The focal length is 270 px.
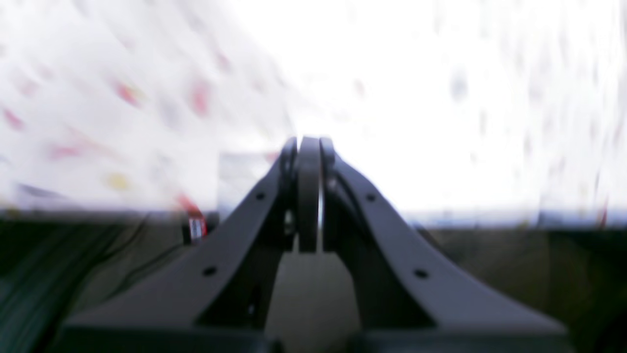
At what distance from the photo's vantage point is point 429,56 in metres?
0.152

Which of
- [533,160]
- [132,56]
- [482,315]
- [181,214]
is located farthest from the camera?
[533,160]

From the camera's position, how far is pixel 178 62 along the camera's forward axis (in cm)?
13.1

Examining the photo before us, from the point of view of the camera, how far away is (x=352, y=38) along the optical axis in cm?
14.1

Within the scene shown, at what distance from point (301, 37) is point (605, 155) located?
24.3 centimetres

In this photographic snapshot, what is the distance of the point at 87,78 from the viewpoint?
4.99 inches

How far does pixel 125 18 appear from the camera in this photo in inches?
4.75

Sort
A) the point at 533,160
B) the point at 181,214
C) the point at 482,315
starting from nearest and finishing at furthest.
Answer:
the point at 482,315 → the point at 181,214 → the point at 533,160

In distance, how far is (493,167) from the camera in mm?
186

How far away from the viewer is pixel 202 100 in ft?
0.457

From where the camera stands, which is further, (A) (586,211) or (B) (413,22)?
(A) (586,211)

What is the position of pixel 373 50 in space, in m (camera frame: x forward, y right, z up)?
(0.146, 0.032, 0.068)

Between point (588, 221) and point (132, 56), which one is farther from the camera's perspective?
point (588, 221)

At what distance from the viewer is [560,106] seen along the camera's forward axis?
0.179 meters

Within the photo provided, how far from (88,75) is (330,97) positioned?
119 mm

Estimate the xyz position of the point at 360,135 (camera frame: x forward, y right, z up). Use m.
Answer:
(0.161, 0.028, 0.025)

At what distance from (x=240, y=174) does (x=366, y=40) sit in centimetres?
10.0

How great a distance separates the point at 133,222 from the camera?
0.501 feet

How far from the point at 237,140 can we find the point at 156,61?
0.053 m

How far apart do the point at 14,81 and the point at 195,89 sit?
80 millimetres

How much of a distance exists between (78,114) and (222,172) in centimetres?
7.4

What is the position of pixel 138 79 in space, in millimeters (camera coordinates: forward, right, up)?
(131, -86, 48)
